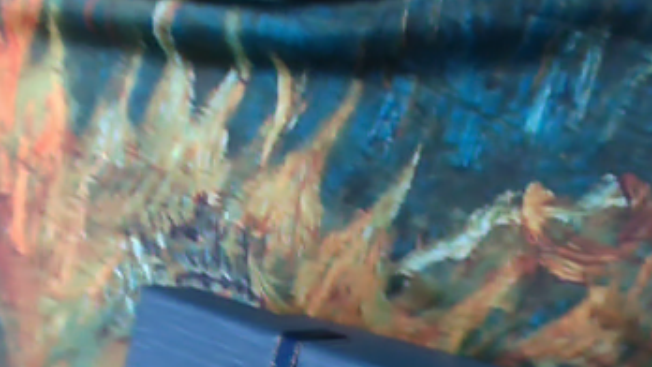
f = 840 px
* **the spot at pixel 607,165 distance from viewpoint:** 34 centimetres
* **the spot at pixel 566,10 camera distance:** 33 centimetres
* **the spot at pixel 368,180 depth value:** 37 centimetres
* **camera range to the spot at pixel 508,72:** 36 centimetres
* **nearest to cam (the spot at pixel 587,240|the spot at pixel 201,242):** the spot at pixel 587,240
